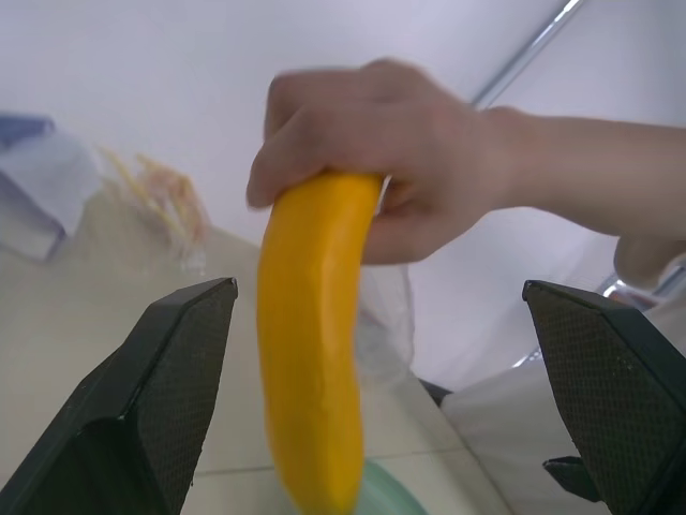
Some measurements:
nearer item, the banana at (310, 376) vs pixel (184, 372): pixel (184, 372)
pixel (343, 442) distance from viewpoint: 12 centimeters
excess range of pixel (143, 204) relative to pixel (606, 341): 39 centimeters
